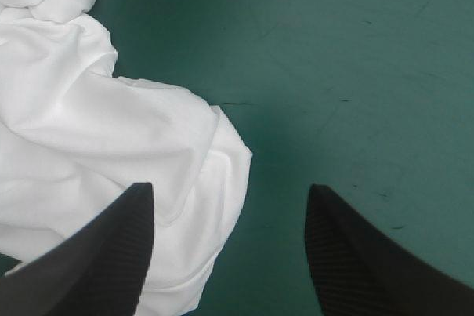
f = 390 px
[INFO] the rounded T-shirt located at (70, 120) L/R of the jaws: Left
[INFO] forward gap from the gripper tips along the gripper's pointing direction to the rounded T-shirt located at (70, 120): 5.5 in
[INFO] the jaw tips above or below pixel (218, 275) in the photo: Above
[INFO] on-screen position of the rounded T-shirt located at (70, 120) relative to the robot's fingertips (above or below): Above
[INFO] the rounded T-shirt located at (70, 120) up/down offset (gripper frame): Down 1.0 in
